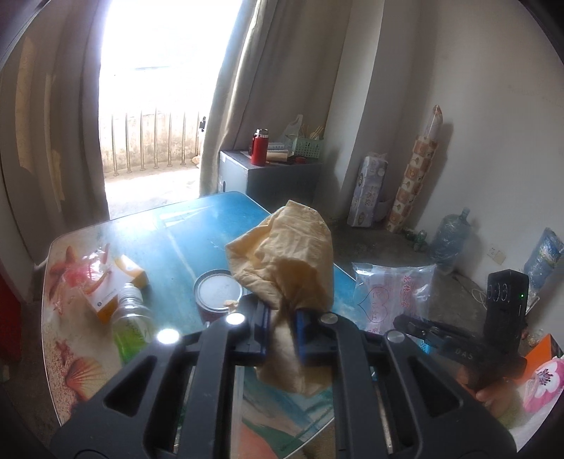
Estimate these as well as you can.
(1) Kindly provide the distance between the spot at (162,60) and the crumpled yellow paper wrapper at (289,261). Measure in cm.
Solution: 217.0 centimeters
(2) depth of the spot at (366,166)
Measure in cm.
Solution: 135.4 centimeters
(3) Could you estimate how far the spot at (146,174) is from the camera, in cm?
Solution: 175.7 centimeters
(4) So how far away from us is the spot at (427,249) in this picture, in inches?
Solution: 54.8 inches
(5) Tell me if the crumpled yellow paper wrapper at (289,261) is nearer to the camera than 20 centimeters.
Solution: yes
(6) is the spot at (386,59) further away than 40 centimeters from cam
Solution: yes
